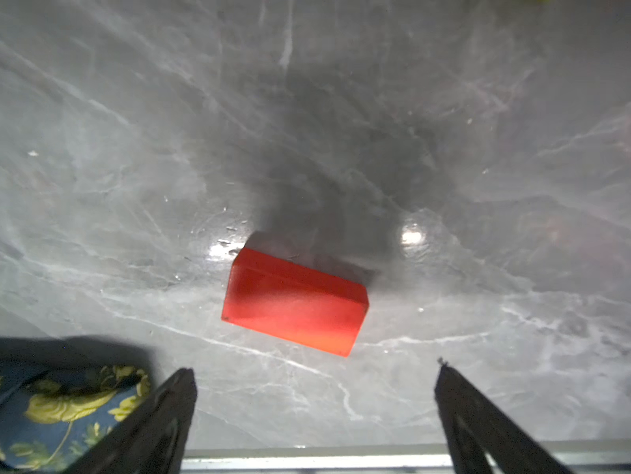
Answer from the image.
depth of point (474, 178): 10.9 cm.
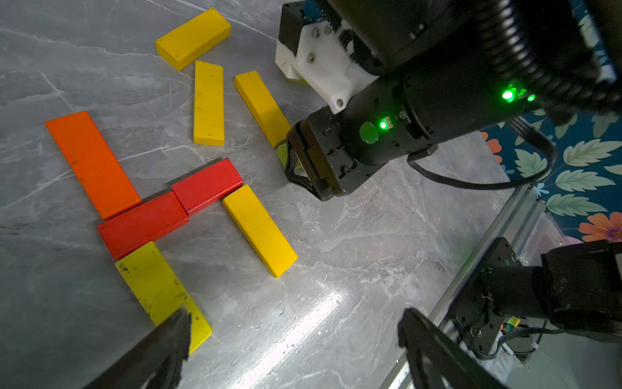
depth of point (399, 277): 28.9 cm.
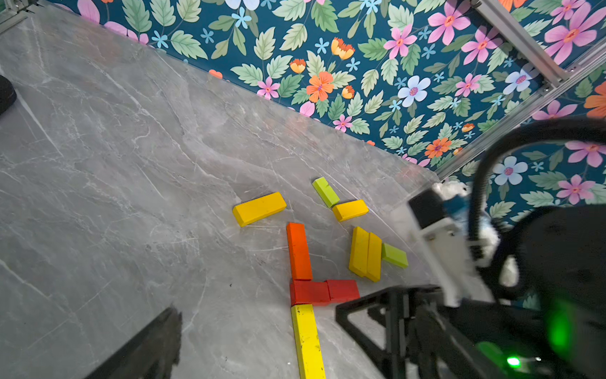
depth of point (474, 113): 74.8 cm.
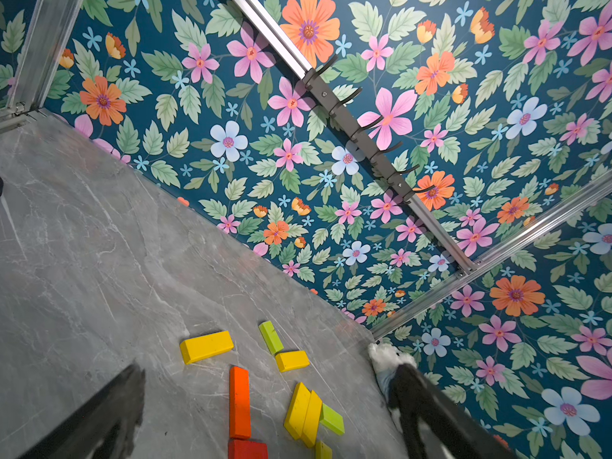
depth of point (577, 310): 72.2 cm.
